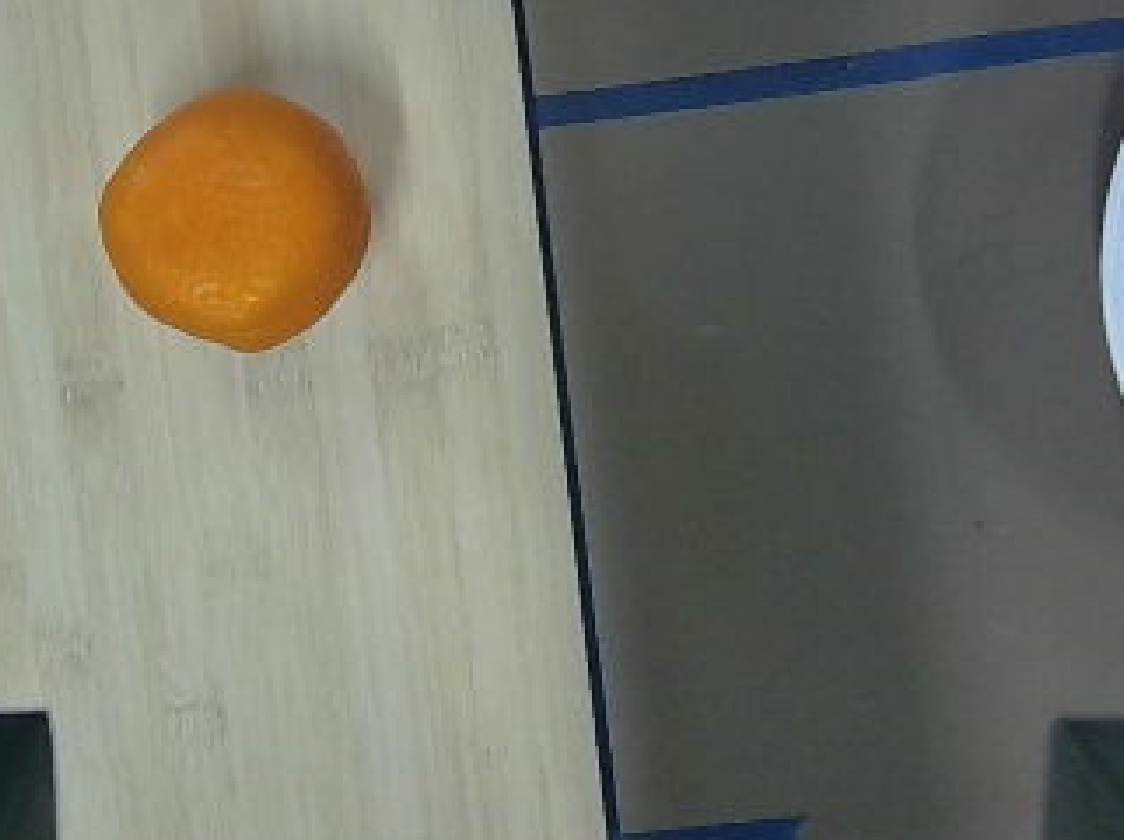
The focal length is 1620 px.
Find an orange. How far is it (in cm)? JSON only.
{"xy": [232, 218], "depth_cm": 43.0}
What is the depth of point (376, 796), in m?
0.51
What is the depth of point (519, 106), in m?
0.49
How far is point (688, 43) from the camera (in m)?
0.49
